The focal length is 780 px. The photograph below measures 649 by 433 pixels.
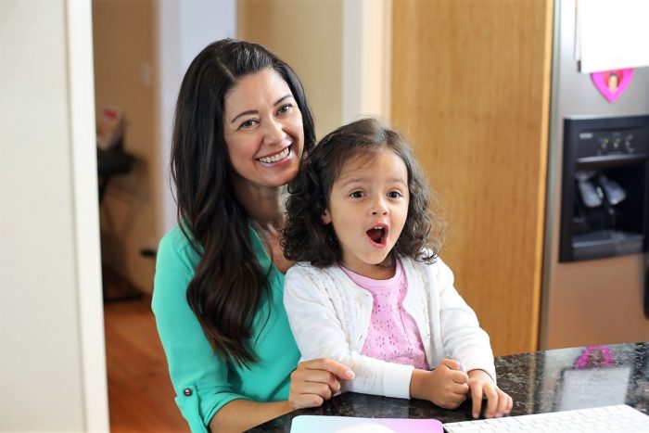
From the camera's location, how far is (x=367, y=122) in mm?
1398

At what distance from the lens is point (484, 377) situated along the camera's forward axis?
117cm

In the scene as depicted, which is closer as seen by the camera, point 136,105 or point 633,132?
point 633,132

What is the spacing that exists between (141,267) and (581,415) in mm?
4091

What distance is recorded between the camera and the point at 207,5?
4.30m

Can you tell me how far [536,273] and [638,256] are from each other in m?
0.39

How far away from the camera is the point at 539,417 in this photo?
3.51ft

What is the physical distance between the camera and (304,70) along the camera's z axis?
11.0ft

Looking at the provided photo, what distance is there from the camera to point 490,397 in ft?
3.67

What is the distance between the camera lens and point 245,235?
149cm

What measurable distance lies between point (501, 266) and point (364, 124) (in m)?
1.44

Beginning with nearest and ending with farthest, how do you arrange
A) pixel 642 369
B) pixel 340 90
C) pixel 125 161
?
pixel 642 369
pixel 340 90
pixel 125 161

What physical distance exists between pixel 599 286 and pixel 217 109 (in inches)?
66.3

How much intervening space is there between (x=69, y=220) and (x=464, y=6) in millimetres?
1508

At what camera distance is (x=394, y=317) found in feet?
4.31

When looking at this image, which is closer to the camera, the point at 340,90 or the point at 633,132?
the point at 633,132

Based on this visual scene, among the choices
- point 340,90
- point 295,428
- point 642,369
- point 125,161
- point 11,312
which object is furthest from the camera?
point 125,161

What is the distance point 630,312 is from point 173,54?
2.76m

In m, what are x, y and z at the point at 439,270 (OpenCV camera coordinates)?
(0.21, 0.10, 1.40)

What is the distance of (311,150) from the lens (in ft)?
5.08

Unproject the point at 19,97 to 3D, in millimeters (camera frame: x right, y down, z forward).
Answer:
(-905, -352, 2320)

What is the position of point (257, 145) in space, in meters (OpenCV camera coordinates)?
(-0.12, -0.13, 1.45)

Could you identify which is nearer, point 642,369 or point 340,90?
point 642,369
